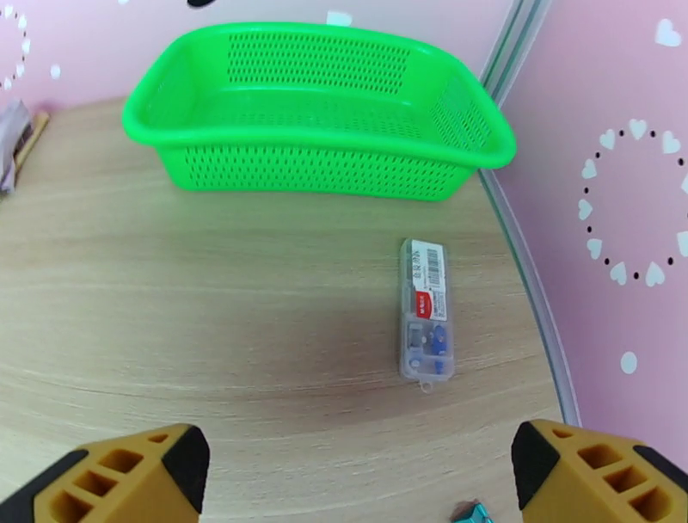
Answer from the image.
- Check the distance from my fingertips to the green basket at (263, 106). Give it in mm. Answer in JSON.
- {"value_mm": 426}
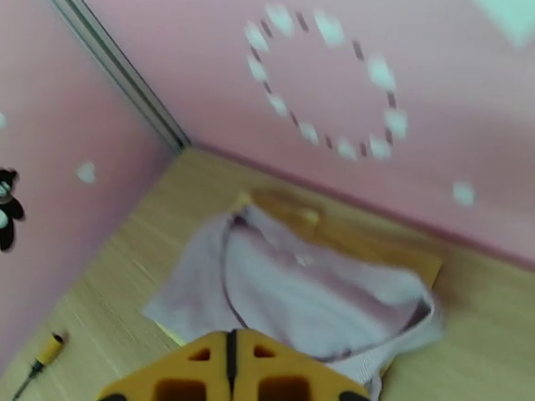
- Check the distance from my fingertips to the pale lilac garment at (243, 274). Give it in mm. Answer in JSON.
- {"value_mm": 295}
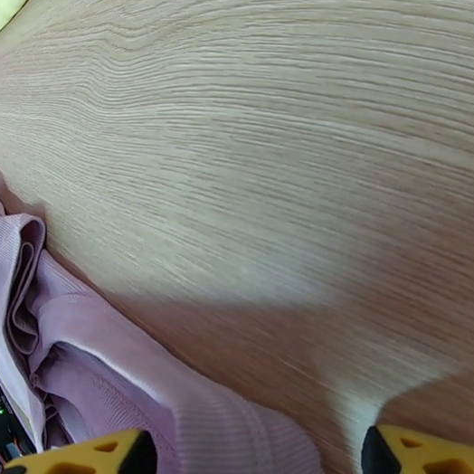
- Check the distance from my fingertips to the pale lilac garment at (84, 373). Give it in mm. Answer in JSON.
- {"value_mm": 123}
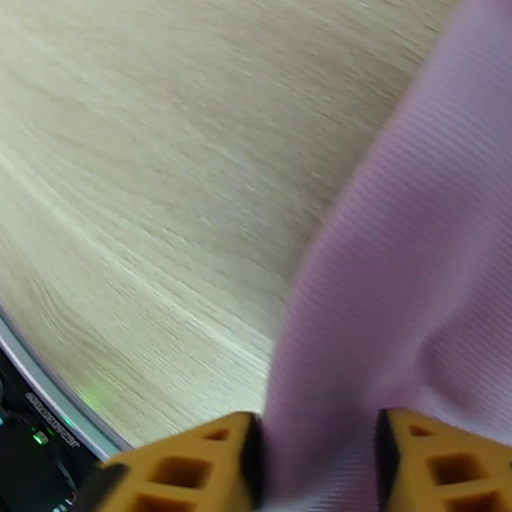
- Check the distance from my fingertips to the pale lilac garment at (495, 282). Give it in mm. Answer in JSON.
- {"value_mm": 54}
